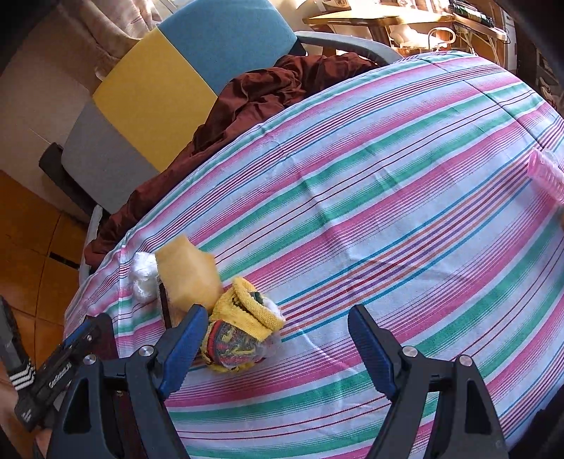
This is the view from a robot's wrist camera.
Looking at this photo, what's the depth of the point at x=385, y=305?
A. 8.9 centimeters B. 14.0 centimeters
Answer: B.
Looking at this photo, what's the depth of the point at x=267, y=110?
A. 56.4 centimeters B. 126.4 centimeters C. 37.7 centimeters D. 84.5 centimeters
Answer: C.
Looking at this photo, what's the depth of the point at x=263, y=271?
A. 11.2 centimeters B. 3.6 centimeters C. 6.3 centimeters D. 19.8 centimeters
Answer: D.
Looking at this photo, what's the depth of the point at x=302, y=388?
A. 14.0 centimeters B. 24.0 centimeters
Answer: A.
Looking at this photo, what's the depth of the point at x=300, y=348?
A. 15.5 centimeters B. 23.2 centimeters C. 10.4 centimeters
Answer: A.
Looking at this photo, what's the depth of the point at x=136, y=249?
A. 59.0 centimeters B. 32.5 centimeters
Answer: B.
